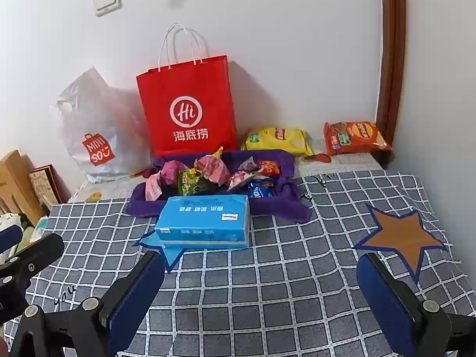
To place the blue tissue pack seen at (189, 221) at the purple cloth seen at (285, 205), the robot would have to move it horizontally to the right in the image.
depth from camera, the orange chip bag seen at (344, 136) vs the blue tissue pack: farther
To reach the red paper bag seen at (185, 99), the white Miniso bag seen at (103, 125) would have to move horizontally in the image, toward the right.
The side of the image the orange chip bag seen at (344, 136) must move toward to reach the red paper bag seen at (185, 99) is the left.
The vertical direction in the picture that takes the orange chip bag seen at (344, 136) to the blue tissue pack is down.
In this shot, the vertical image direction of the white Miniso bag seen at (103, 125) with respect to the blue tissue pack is up.
